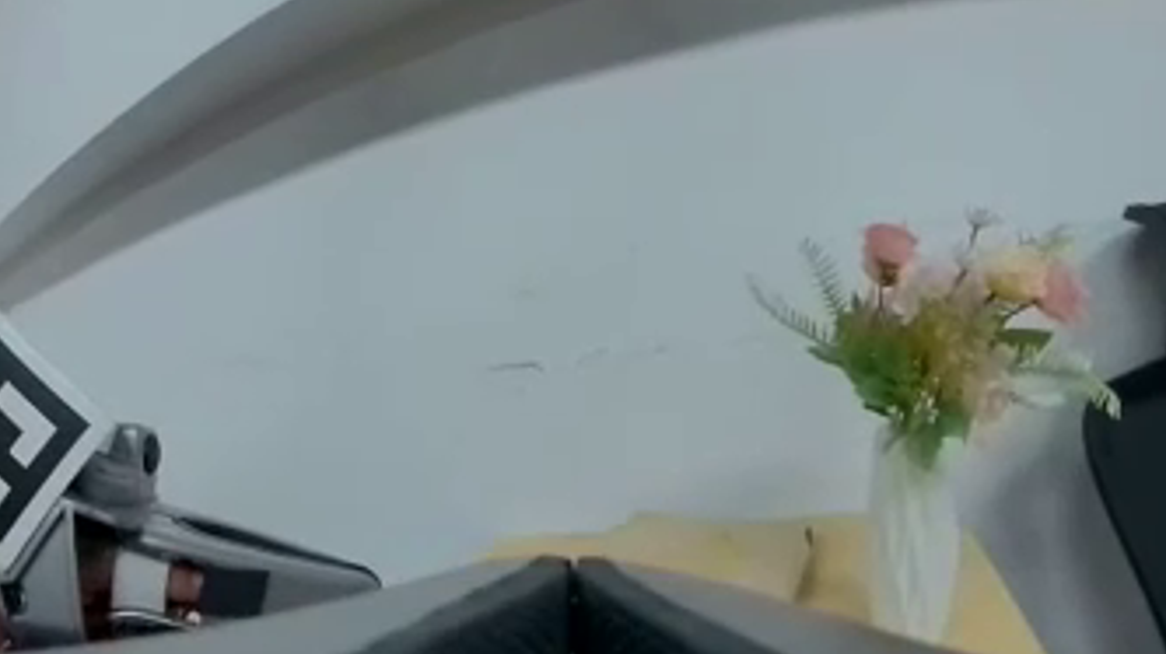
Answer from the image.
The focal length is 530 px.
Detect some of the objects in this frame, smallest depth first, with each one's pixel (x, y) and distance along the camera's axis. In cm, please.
flower bouquet: [940, 347], 28.9 cm
white vase: [915, 540], 33.2 cm

